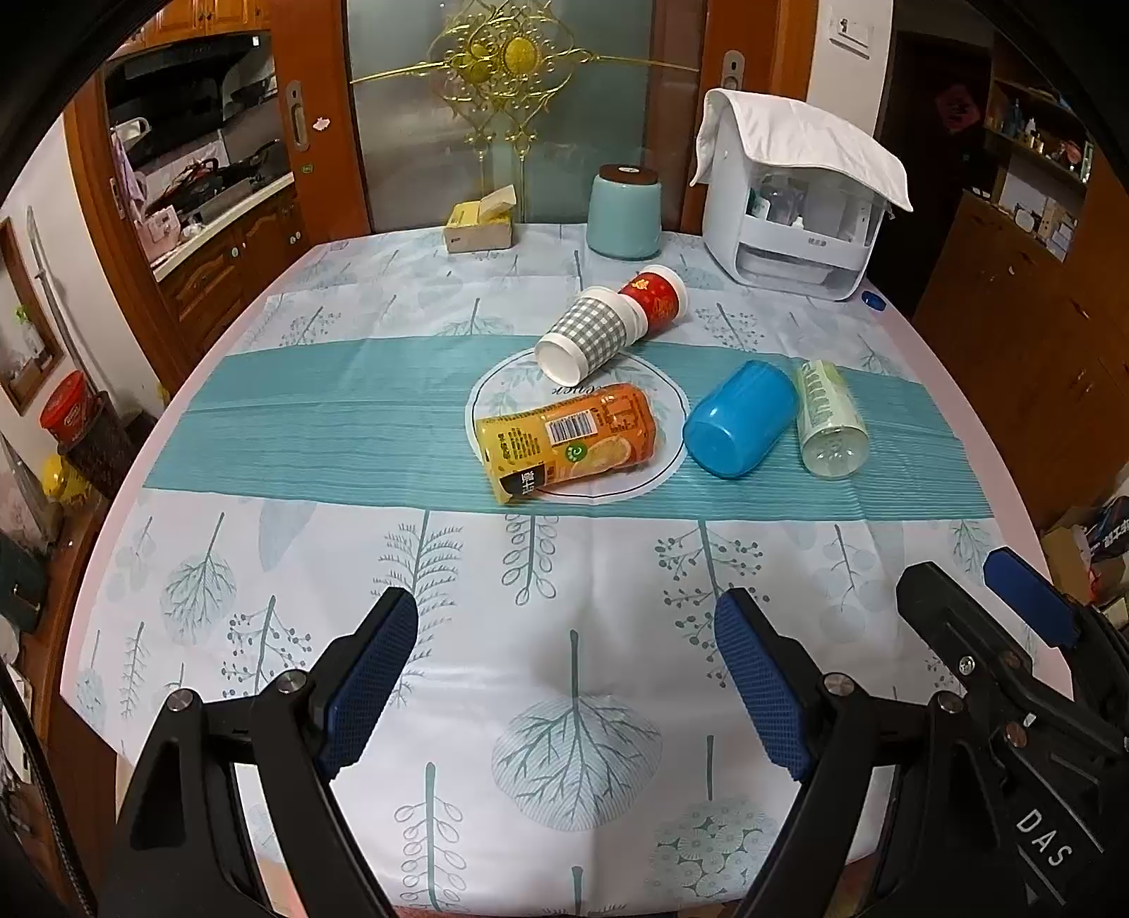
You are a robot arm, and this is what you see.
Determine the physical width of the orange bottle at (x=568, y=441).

0.058 meters.

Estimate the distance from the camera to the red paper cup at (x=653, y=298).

0.427 meters.

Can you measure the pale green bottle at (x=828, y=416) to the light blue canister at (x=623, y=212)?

0.417 meters.

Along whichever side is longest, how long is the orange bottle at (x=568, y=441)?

0.128 meters.

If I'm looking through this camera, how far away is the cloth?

0.362 meters.

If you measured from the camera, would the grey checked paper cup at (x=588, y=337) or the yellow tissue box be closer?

The grey checked paper cup.

